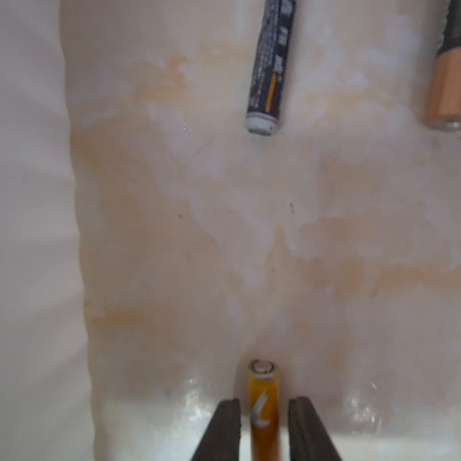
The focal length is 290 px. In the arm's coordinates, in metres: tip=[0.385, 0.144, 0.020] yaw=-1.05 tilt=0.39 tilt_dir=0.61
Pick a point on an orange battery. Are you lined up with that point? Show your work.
Orange battery: pixel (262, 375)
Going straight down, the gripper lands at: (262, 422)
Offset right in the picture ≈ 0.000 m
Offset up in the picture ≈ 0.014 m
Picture right, in the arm's axes = (cos(yaw), sin(yaw)) = (cos(-1.05), sin(-1.05)) = (0.498, -0.867)
Picture up, in the arm's axes = (-sin(yaw), cos(yaw)) = (0.867, 0.498)
Move = offset right * picture right + offset up * picture up = 0.000 * (0.498, -0.867) + 0.014 * (0.867, 0.498) = (0.012, 0.007) m
Target = tip + move = (0.385, 0.144) + (0.012, 0.007) = (0.397, 0.151) m
Length of the move = sqrt(0.012^2 + 0.007^2) = 0.014 m
Lined up (within 0.02 m)? 0.014 < 0.02, so yes
